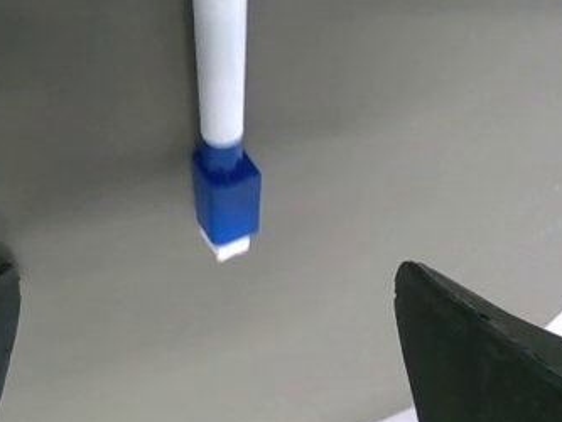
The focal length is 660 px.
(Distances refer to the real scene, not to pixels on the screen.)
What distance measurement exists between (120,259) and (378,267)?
12.3 centimetres

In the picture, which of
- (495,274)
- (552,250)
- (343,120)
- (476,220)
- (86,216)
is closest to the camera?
(86,216)

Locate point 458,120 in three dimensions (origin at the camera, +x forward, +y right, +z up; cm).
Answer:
(20.2, 5.2, 2.7)

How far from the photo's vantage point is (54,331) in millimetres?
173

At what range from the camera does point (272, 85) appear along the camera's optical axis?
0.14 m

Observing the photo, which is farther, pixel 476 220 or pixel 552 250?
pixel 552 250

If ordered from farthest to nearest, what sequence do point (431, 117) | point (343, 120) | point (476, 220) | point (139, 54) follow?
point (476, 220) > point (431, 117) > point (343, 120) > point (139, 54)

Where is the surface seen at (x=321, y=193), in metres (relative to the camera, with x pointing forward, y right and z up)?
(0.192, 0.011, 0.005)

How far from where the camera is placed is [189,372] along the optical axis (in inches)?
9.43

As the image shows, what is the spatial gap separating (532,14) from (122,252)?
124 mm

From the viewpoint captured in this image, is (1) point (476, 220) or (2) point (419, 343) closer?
(2) point (419, 343)

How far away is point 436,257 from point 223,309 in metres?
0.11

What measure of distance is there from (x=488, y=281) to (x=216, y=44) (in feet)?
0.87

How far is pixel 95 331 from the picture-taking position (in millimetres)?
184

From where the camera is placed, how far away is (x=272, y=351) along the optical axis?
0.27m

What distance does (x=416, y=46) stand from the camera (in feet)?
0.53

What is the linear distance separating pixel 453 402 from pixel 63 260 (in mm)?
90

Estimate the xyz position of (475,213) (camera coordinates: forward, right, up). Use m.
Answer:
(0.267, 0.075, -0.001)

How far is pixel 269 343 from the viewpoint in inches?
10.19

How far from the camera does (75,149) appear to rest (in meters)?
0.13

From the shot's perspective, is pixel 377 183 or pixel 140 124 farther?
pixel 377 183

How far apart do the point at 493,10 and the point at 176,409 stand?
0.18 metres

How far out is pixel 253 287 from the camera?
215 mm
